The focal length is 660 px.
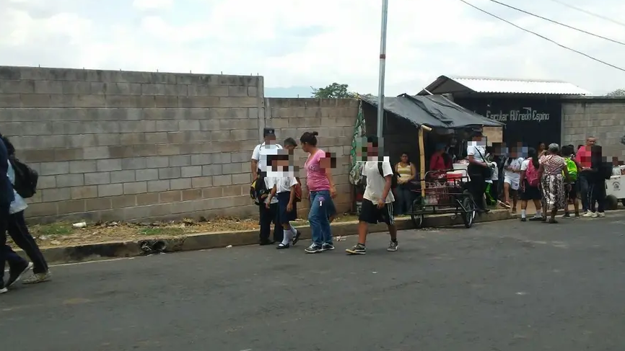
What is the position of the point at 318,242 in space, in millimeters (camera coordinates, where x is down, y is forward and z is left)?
(926, 9168, -85)

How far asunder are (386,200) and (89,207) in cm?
457

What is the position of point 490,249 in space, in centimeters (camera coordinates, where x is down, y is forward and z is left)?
(106, 941, -253)

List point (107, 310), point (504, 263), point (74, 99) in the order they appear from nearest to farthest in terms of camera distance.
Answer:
point (107, 310) < point (504, 263) < point (74, 99)

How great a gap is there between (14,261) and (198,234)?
3305 millimetres

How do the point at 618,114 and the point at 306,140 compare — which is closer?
the point at 306,140

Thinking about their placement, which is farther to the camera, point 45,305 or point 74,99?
point 74,99

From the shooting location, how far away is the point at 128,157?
10.6m

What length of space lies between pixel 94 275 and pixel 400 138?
25.8 feet

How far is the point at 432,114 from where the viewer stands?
13314 mm

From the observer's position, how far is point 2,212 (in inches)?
257

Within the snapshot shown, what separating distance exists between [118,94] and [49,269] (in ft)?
11.1

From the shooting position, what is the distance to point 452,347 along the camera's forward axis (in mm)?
4928

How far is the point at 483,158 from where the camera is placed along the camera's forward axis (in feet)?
43.4

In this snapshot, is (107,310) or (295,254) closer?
(107,310)

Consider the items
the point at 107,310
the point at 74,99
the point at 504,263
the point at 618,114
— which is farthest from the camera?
the point at 618,114

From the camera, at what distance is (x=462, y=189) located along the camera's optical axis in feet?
39.8

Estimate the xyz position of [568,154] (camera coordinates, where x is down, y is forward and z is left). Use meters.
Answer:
(-0.42, 13.35, -5.18)

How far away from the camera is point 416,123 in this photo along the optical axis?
1228cm

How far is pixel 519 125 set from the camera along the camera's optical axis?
17.9 metres

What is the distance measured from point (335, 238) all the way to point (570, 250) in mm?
3554

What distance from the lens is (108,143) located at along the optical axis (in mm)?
10382

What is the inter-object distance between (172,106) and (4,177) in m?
4.68
